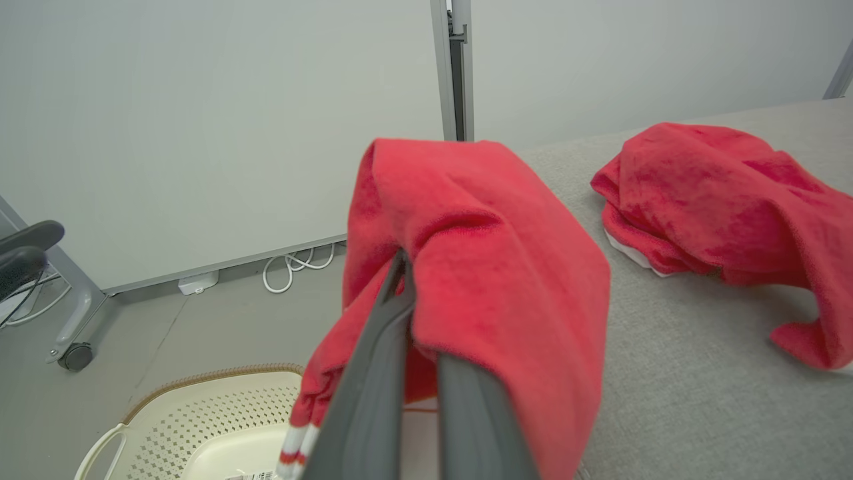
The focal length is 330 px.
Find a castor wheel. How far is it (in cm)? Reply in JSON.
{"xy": [73, 356], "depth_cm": 69.7}
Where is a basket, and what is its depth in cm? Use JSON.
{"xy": [200, 421], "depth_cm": 51.2}
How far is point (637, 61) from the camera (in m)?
0.726
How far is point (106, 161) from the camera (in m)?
0.639
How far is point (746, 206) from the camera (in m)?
0.184
